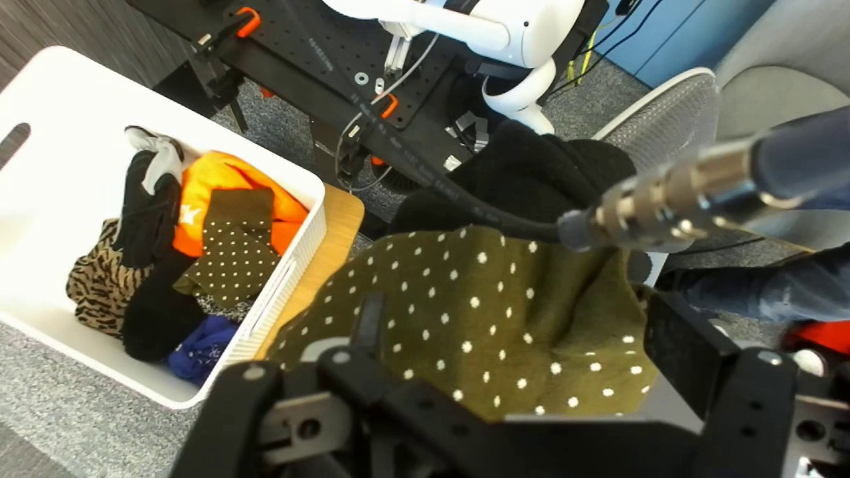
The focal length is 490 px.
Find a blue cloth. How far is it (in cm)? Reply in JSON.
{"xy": [203, 348], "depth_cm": 60.0}
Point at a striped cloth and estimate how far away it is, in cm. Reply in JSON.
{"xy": [99, 279], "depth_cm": 63.1}
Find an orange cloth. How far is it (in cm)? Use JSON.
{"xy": [220, 166], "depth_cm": 65.8}
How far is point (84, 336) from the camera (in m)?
0.593
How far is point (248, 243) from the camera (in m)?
0.613
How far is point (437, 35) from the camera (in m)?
0.711
